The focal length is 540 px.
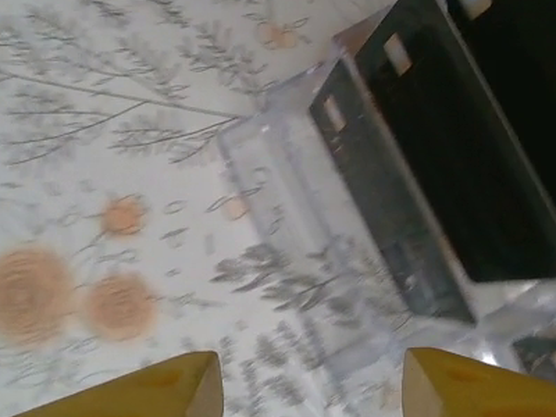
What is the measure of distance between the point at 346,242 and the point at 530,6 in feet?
0.41

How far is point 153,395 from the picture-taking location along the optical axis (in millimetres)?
77

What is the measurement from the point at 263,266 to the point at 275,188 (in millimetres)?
33

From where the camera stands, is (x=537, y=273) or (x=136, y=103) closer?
(x=537, y=273)

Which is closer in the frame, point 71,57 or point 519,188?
point 519,188

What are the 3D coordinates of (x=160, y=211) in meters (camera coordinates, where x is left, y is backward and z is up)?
(0.050, -0.234, -0.001)

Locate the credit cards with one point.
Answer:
(510, 154)

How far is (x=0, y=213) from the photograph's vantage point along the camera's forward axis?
0.24 metres

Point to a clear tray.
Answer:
(260,134)

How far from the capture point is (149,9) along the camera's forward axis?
9.30 inches

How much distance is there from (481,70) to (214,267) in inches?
5.40

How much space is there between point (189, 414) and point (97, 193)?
177 mm

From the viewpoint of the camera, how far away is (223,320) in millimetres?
231

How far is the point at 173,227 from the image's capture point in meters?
0.23

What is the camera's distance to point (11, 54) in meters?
0.24

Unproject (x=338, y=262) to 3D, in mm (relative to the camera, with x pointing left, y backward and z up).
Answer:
(-25, -227, -22)

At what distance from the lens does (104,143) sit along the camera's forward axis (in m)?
0.24

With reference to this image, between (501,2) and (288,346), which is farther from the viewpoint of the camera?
(288,346)

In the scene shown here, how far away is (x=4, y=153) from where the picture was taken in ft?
0.79
